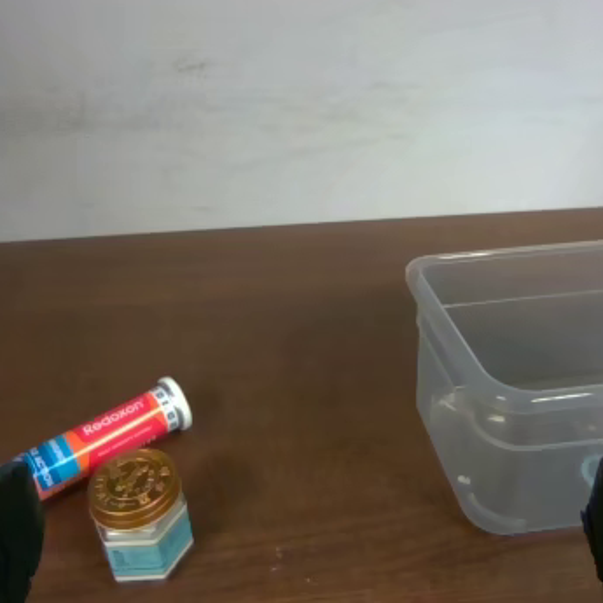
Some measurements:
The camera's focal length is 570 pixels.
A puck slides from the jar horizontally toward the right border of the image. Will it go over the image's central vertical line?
yes
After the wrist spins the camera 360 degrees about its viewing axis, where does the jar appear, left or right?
left
